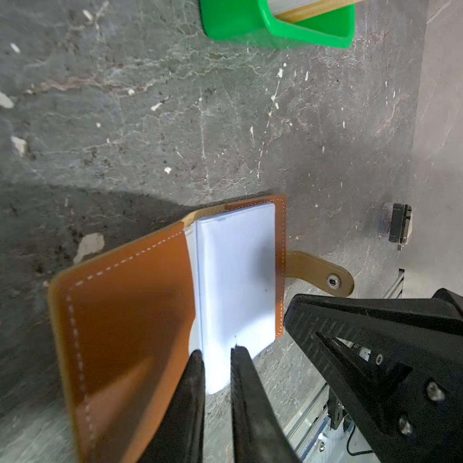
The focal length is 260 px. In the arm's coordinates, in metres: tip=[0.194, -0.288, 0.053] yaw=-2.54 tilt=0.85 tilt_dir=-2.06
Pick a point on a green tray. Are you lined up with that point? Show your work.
Green tray: at (239, 21)
Spot straight below the gripper: (181, 344)
Gap right in the picture ≈ 0.028 m
Gap up in the picture ≈ 0.126 m
Picture right, in the arm's axes = (cos(yaw), sin(yaw)) = (cos(-2.54), sin(-2.54)) = (-0.824, -0.566)
Picture up, in the arm's axes = (-sin(yaw), cos(yaw)) = (0.566, -0.824)
Move = gap right × picture right + gap up × picture up = 0.028 × (-0.824, -0.566) + 0.126 × (0.566, -0.824) = (0.048, -0.120) m
Goal = tip + move = (0.194, -0.288) + (0.048, -0.120) = (0.242, -0.408) m
Distance to move = √(0.048² + (-0.120)²) = 0.129 m
Lined up (within 0.02 m)? 0.129 ≥ 0.02, so no
